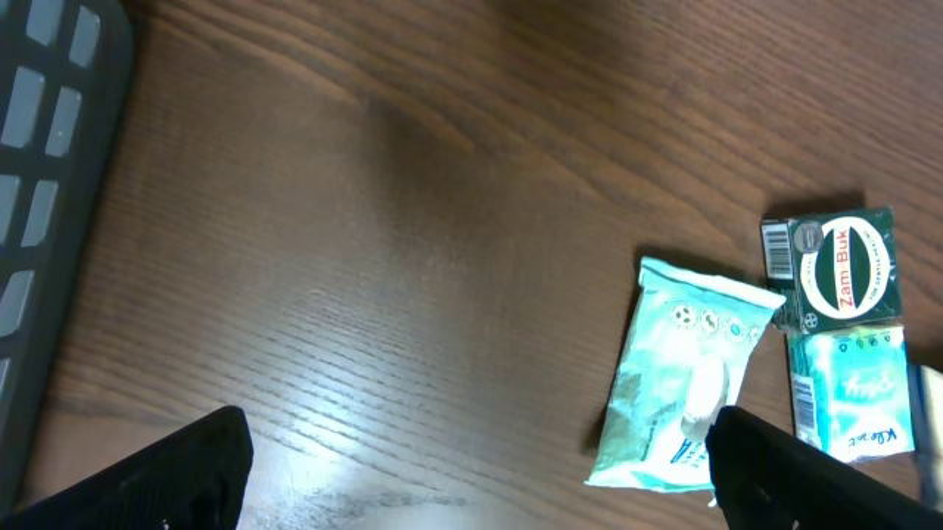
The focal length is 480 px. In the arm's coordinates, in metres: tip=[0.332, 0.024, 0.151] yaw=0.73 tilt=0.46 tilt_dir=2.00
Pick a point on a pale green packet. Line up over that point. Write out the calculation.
Pale green packet: pixel (702, 317)
Where the gripper would land: (428, 323)
Offset right in the image ≈ 0.137 m
Offset up in the image ≈ 0.006 m
Image right, in the arm's axes = (cos(yaw), sin(yaw)) = (cos(0.73), sin(0.73)) = (0.745, 0.667)
Image up, in the arm's axes = (-sin(yaw), cos(yaw)) = (-0.667, 0.745)
Move = offset right * image right + offset up * image up = 0.137 * (0.745, 0.667) + 0.006 * (-0.667, 0.745) = (0.098, 0.096) m
Target = tip + move = (0.332, 0.024) + (0.098, 0.096) = (0.430, 0.120) m
Length of the move = sqrt(0.098^2 + 0.096^2) = 0.137 m
Lined up before the move (within 0.02 m)? 0.137 >= 0.02, so no
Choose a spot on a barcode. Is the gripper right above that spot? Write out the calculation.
Barcode: pixel (774, 230)
Where the gripper would land: (428, 323)
Offset right in the image ≈ 0.192 m
Offset up in the image ≈ 0.052 m
Image right, in the arm's axes = (cos(yaw), sin(yaw)) = (cos(0.73), sin(0.73)) = (0.745, 0.667)
Image up, in the arm's axes = (-sin(yaw), cos(yaw)) = (-0.667, 0.745)
Move = offset right * image right + offset up * image up = 0.192 * (0.745, 0.667) + 0.052 * (-0.667, 0.745) = (0.108, 0.167) m
Target = tip + move = (0.332, 0.024) + (0.108, 0.167) = (0.440, 0.191) m
Length of the move = sqrt(0.108^2 + 0.167^2) = 0.199 m
Lined up (within 0.02 m)? 0.199 >= 0.02, so no
